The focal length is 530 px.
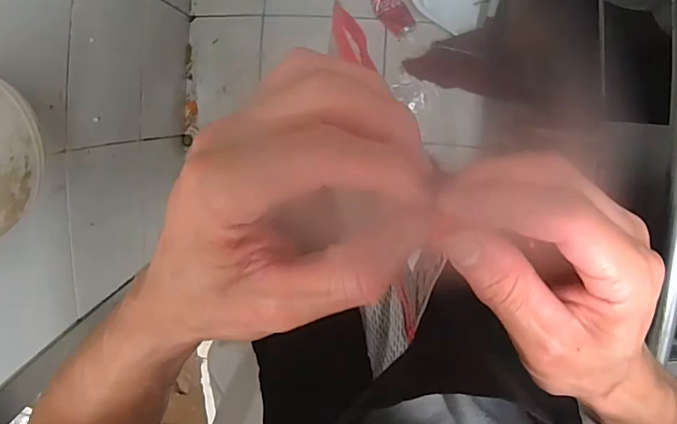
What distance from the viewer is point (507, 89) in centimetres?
112.4

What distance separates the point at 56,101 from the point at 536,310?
2.307 ft

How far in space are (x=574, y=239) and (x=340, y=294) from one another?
82 mm

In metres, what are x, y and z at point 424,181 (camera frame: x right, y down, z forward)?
(0.030, -0.011, 0.181)

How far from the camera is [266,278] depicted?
179 mm

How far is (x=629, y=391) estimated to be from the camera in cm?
21.3

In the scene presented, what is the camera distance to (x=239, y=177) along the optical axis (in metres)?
0.167

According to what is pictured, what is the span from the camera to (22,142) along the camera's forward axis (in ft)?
1.237

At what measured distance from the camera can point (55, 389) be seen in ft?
0.901

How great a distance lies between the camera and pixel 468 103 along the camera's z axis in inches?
48.70

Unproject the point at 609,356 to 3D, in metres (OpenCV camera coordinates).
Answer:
(0.107, 0.057, 0.183)

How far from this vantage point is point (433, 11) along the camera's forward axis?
1.192 meters

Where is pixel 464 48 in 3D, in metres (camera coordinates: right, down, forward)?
(0.298, -0.394, 1.196)

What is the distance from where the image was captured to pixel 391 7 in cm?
119.9
